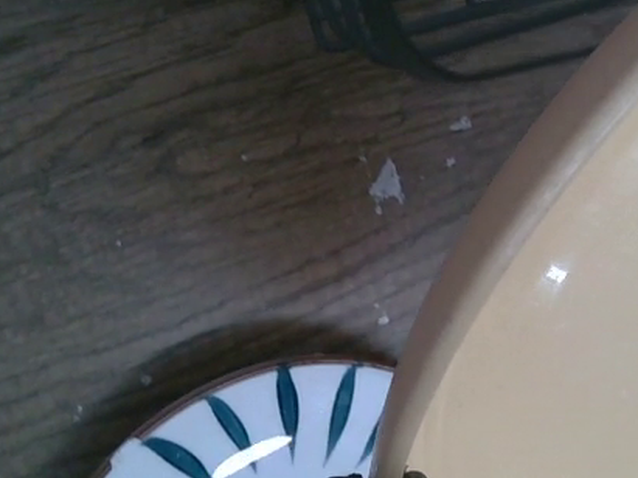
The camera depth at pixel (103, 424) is 231 mm.
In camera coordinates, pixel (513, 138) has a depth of 270 mm.
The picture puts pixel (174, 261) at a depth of 231 mm.
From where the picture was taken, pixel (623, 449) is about 124 mm away.
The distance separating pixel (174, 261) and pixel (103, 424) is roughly 67 mm.
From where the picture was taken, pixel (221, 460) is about 238 mm away.
